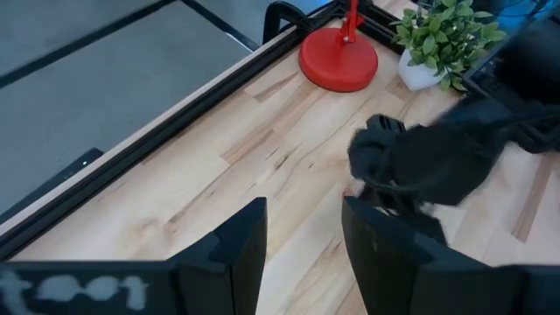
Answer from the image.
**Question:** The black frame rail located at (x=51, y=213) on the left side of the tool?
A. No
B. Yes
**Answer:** B.

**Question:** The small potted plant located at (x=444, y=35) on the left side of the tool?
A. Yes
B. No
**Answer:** B.

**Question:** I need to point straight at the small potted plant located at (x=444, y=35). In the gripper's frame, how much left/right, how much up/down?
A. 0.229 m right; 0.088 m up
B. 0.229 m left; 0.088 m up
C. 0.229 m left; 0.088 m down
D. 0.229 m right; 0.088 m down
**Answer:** A.

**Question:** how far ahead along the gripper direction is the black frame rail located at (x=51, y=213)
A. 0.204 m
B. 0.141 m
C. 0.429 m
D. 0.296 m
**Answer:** A.

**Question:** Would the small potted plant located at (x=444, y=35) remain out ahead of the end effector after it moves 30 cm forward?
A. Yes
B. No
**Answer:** A.

